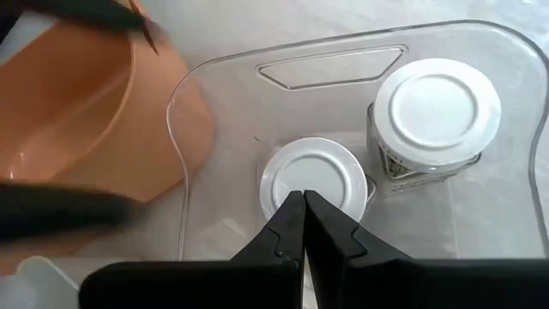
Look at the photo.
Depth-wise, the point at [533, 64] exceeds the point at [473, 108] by 103 mm.
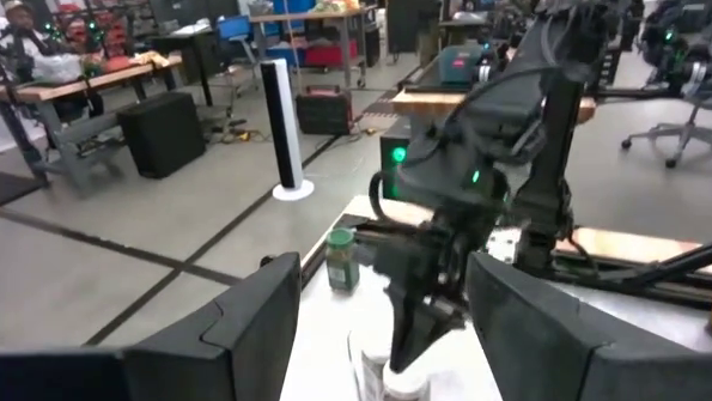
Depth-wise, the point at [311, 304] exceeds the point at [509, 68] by 242 mm.
